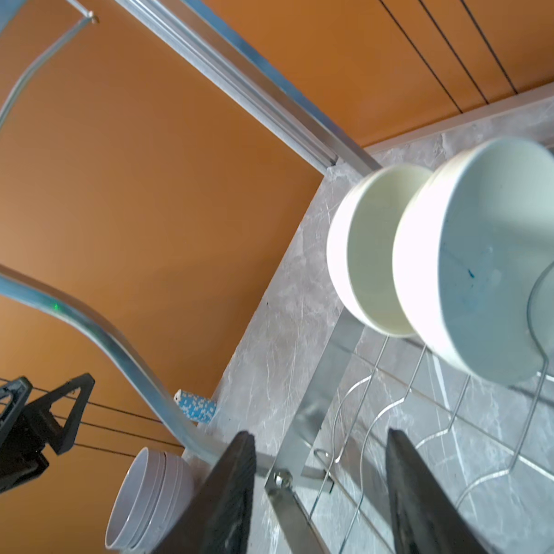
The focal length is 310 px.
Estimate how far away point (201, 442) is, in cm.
23.0
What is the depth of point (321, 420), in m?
0.276
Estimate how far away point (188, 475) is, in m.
0.474
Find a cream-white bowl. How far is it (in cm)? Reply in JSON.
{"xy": [489, 224], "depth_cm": 19.8}
